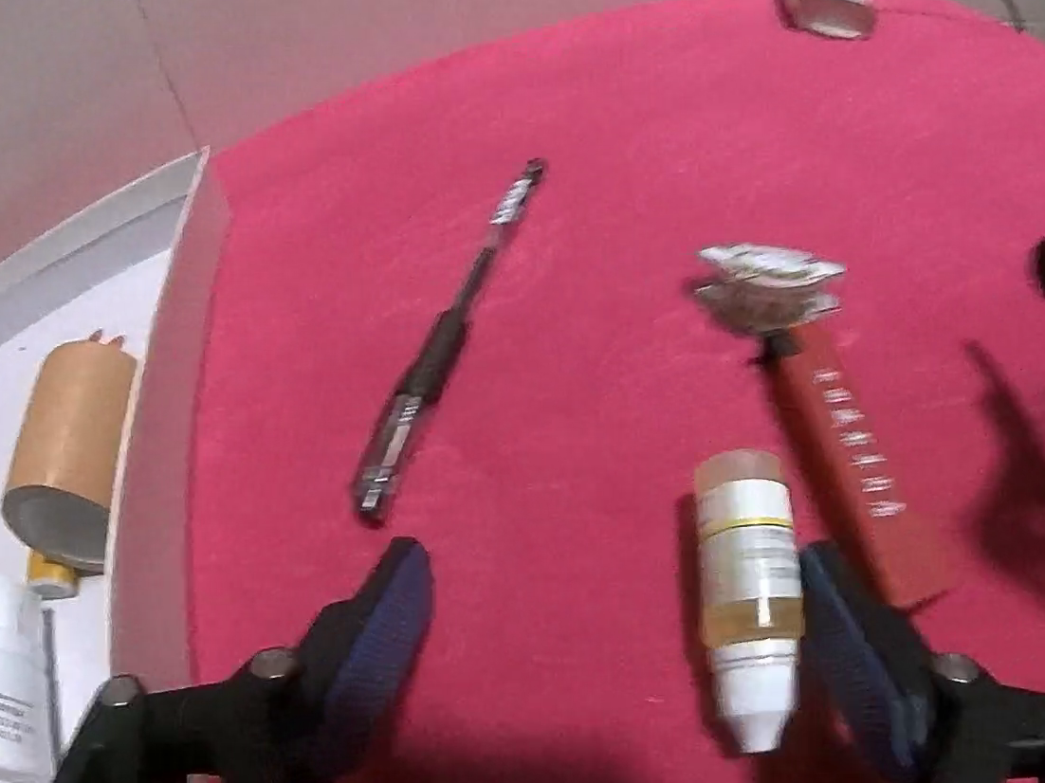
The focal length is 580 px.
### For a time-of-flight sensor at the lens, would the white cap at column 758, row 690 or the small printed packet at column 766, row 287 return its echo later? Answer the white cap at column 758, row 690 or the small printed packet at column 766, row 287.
the small printed packet

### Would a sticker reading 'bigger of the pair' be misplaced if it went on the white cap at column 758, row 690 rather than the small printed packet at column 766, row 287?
yes

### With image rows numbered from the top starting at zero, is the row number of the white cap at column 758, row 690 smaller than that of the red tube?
no

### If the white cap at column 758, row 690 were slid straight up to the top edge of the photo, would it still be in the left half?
no

